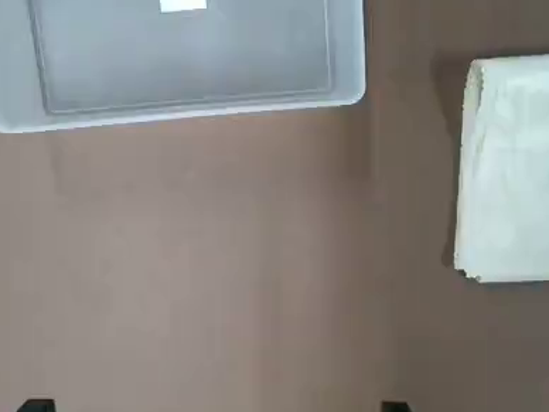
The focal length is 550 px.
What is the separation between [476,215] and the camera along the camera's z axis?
1.913 feet

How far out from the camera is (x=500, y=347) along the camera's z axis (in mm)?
616

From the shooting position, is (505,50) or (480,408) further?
(480,408)

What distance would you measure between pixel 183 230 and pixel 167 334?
120 mm

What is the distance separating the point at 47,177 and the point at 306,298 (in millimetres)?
305

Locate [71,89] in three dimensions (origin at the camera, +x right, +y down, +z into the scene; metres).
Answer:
(-0.210, -0.120, 0.564)

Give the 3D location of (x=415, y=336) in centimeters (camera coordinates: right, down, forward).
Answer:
(15.6, 14.5, 61.0)

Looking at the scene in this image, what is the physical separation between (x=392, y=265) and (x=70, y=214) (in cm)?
35.1

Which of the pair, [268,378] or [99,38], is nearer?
[99,38]

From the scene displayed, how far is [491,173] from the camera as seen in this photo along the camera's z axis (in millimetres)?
577

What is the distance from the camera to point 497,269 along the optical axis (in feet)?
1.94

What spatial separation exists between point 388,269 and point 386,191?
0.09 metres

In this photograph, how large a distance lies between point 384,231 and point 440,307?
0.356 ft

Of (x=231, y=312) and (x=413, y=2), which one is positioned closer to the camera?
(x=413, y=2)

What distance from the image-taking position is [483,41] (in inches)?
22.32

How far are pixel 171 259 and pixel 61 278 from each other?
12.4 centimetres

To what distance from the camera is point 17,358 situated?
600 millimetres

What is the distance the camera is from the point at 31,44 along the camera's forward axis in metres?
0.55

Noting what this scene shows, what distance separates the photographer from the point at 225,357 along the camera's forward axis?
0.61 metres

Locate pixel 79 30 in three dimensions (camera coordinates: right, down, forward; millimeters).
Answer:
(-197, -178, 554)

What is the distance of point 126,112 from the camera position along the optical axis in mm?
543
